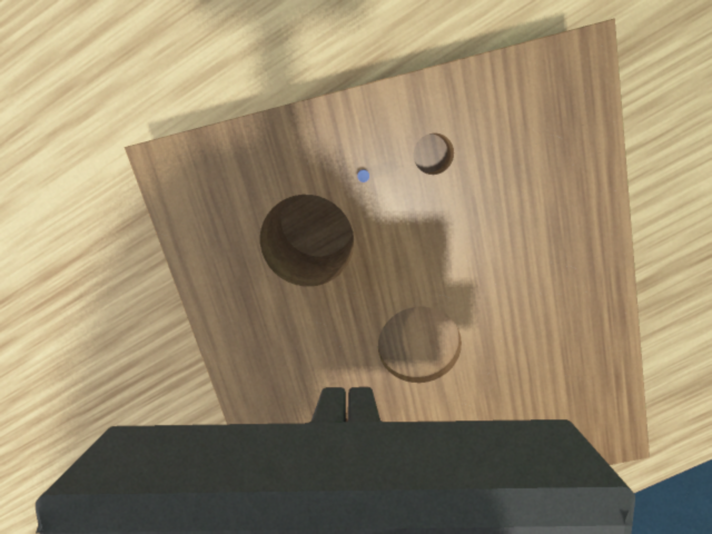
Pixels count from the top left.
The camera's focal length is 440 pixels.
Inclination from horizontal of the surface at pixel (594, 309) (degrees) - 0°
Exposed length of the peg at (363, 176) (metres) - 0.006 m
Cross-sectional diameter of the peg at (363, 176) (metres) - 0.005 m
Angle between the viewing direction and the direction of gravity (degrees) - 16°
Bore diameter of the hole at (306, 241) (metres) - 0.044 m
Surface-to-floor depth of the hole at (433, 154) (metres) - 0.015 m
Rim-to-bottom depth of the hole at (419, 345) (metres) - 0.006 m
